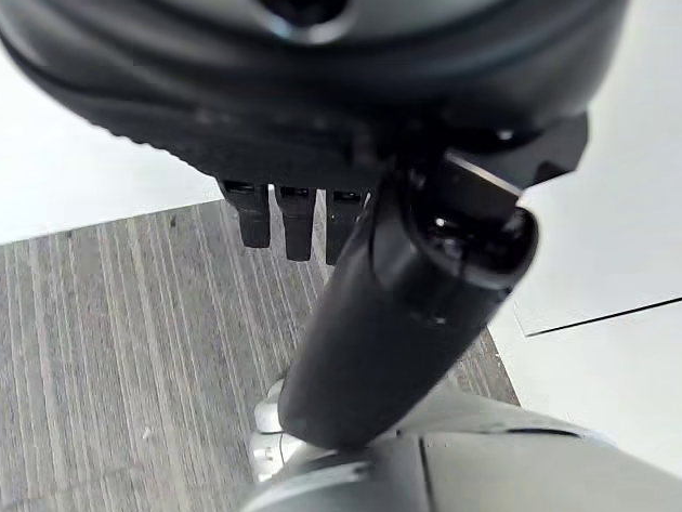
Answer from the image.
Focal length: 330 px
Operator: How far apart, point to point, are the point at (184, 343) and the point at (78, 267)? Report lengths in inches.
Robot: 9.9 in
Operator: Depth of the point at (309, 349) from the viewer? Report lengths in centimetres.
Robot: 7.8 cm
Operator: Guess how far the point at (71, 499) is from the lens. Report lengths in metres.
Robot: 0.507 m
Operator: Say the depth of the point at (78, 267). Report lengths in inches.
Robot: 25.3 in
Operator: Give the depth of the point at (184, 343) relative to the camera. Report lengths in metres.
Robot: 0.606 m
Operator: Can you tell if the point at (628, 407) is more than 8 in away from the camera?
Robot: yes
